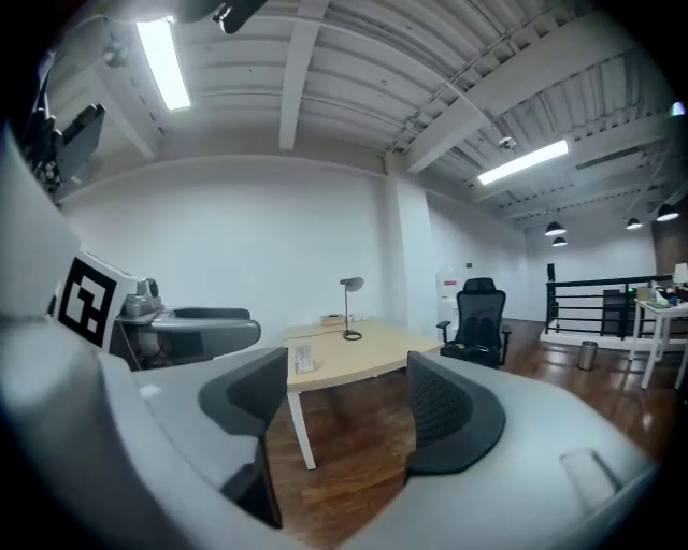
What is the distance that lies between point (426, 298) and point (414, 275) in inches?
12.46

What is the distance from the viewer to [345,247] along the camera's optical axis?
1743mm

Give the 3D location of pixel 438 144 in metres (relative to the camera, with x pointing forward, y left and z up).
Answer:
(1.277, -0.949, 1.327)

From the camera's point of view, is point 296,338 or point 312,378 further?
point 296,338

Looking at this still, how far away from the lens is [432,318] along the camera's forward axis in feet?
5.861

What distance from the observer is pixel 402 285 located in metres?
1.734

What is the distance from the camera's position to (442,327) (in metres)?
1.265

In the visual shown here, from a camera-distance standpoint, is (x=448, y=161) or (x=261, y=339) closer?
(x=261, y=339)

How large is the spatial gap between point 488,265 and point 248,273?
394.2cm

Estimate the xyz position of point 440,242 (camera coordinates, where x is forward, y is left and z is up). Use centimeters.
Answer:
(221.2, -141.3, 46.9)

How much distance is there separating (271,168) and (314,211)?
0.702m

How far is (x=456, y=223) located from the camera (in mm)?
2356

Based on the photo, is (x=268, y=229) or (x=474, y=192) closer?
(x=268, y=229)

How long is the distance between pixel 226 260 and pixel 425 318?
2.206m

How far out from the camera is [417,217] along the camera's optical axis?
1801 millimetres

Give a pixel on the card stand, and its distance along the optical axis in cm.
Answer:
(303,360), 73.2 cm

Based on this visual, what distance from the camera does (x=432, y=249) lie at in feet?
6.044

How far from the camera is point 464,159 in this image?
1.708 m
